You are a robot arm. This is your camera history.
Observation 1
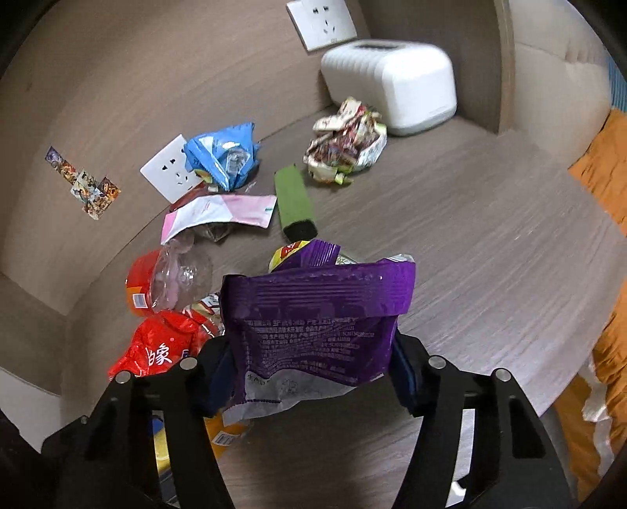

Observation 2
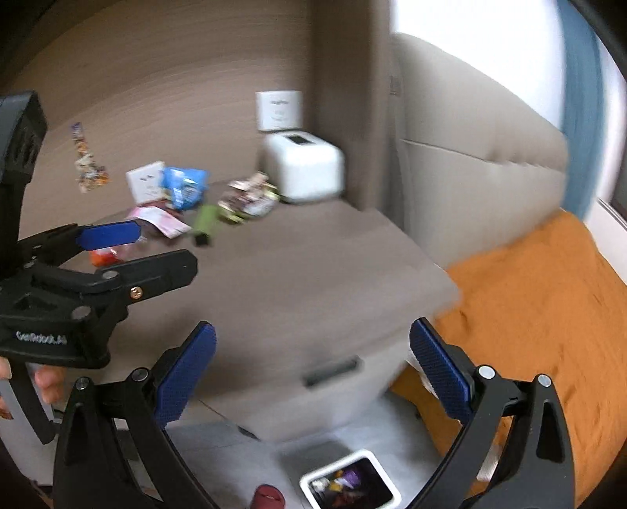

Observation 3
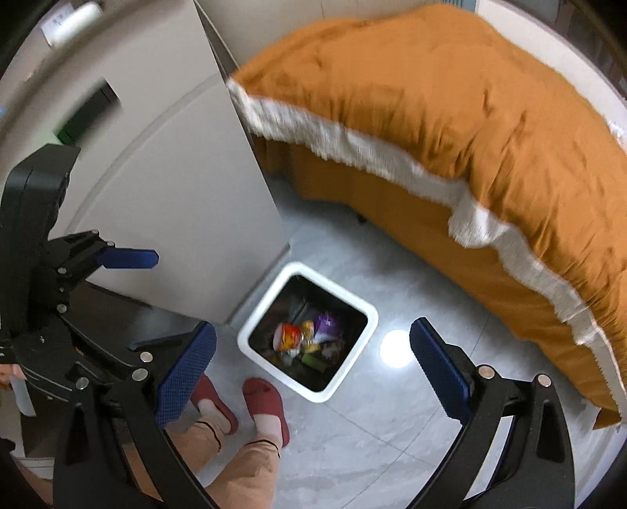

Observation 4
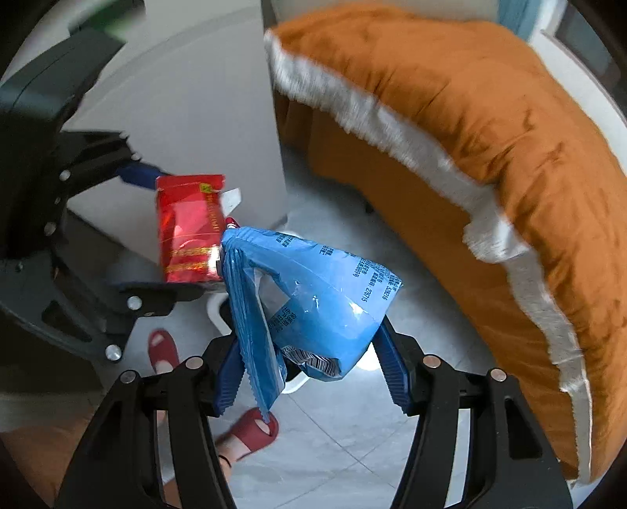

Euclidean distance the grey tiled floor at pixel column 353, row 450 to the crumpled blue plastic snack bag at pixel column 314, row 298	72.0 centimeters
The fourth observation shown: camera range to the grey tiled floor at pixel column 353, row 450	53.2 centimeters
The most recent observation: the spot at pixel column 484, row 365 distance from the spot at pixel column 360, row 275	83.0 centimeters
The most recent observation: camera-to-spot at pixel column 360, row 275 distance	10.8 centimeters
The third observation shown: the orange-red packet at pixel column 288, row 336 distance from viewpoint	59.2 centimeters
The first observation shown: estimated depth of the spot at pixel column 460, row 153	18.8 centimeters
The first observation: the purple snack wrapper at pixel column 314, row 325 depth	8.8 centimeters
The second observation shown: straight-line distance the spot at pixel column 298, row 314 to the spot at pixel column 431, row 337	15.9 centimeters
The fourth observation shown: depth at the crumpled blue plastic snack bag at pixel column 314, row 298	9.4 centimeters
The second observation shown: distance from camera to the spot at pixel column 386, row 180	54.9 centimeters
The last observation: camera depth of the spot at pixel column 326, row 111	41.1 centimeters
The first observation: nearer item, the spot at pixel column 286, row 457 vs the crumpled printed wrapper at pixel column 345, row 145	the spot at pixel column 286, row 457
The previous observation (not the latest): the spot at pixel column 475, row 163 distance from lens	28.6 centimeters
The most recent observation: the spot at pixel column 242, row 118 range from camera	30.5 centimeters
